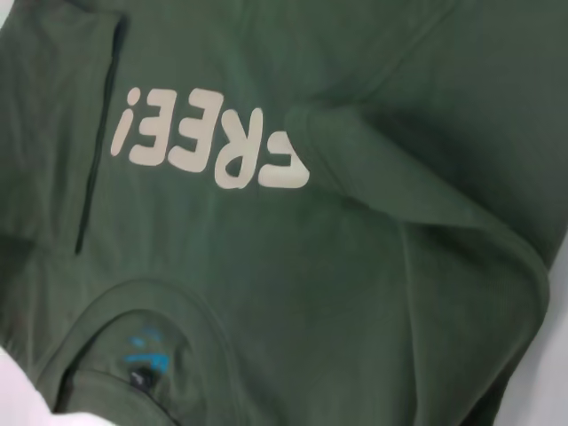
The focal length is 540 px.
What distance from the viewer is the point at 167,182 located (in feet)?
1.19

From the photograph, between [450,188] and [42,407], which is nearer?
[450,188]

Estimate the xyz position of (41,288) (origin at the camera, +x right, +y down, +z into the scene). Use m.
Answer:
(-0.190, 0.057, 0.417)

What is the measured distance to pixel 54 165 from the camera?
43.4cm

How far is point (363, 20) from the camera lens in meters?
0.30

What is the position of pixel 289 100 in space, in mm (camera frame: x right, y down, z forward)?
(0, -67, 315)

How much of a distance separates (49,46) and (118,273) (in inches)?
8.86

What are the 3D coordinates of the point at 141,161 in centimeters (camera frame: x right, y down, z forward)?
(-10.4, -3.8, 38.1)

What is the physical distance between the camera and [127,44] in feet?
1.36

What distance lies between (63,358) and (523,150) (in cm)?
32.7

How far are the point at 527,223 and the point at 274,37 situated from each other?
184mm

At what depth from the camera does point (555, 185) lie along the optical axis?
23.1 cm

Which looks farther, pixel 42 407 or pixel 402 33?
pixel 42 407

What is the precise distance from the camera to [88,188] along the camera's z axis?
40.9 centimetres

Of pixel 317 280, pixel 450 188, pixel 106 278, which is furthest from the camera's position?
pixel 106 278

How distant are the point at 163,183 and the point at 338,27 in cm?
15.3

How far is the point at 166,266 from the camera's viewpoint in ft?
1.15

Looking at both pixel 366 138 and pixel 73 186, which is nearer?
pixel 366 138

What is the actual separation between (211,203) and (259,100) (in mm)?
70

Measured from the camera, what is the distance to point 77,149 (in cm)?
42.3

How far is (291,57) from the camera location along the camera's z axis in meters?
0.32

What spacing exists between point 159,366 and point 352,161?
7.00 inches

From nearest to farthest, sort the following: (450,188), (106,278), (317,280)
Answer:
1. (450,188)
2. (317,280)
3. (106,278)
